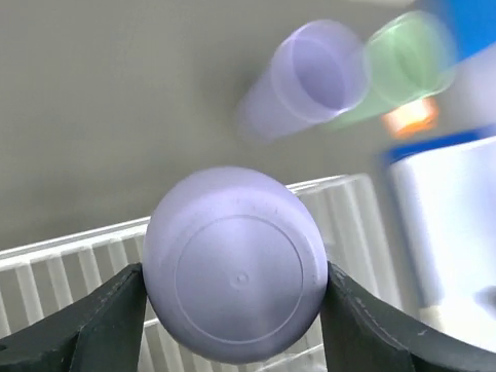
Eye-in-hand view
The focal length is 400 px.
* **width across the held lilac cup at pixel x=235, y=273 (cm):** 6
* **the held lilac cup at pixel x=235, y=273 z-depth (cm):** 12
